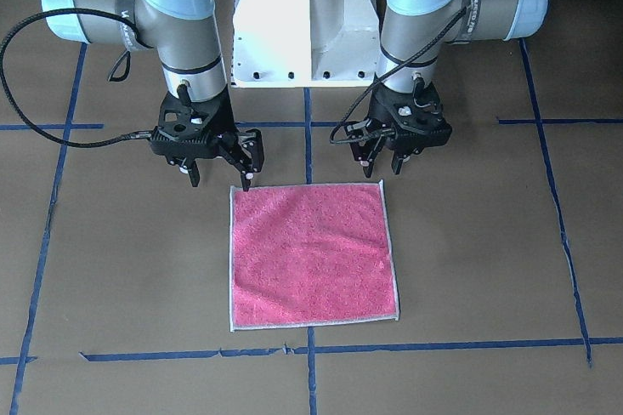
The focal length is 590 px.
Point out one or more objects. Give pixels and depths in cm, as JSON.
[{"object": "pink towel with grey edge", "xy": [303, 254], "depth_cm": 88.8}]
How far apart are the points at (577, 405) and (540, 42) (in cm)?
67.8
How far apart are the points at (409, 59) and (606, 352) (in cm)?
49.8
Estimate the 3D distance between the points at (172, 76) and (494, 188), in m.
0.52
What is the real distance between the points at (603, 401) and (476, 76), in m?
0.60
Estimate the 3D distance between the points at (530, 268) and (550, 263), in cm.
3.5
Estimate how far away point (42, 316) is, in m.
0.84
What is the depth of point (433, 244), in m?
0.92
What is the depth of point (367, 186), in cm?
94.5
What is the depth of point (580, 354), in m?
0.85
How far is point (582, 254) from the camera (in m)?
0.92
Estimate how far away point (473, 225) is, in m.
0.93
